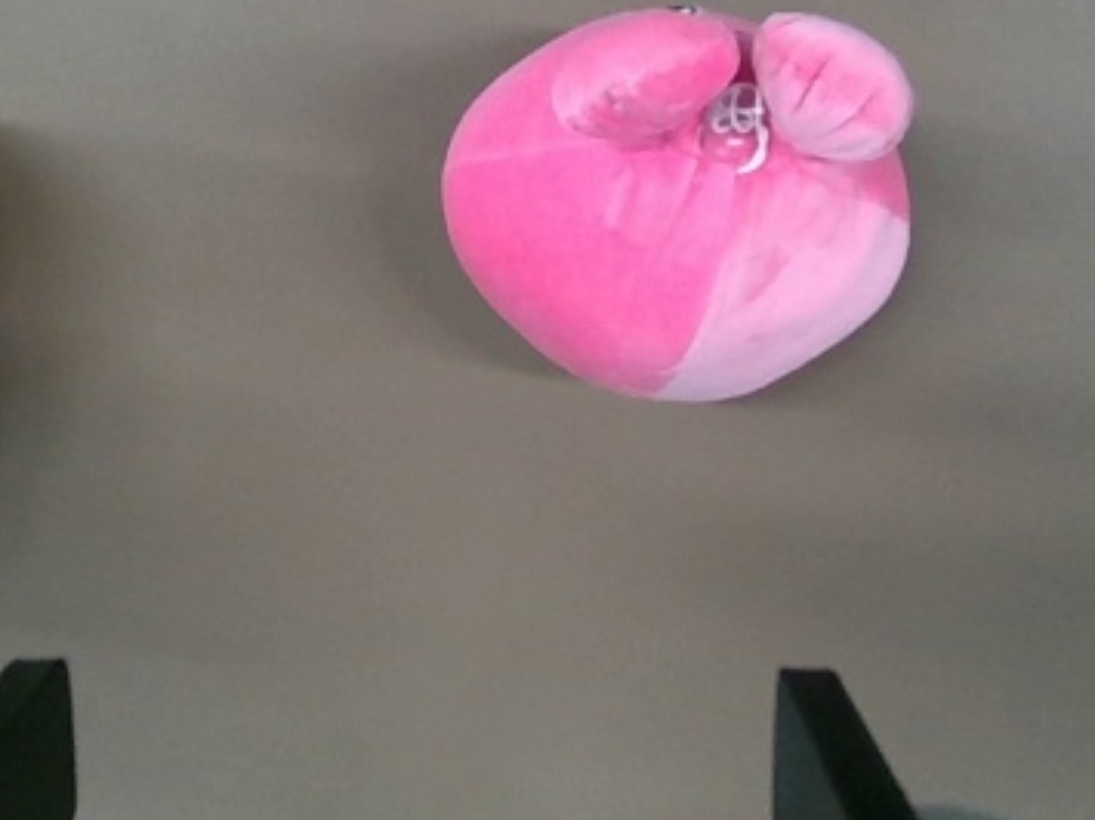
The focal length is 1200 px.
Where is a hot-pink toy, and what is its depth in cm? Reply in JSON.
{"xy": [677, 189], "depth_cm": 40.4}
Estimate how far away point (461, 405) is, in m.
0.576
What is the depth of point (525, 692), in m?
0.599
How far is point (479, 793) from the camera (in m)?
0.611
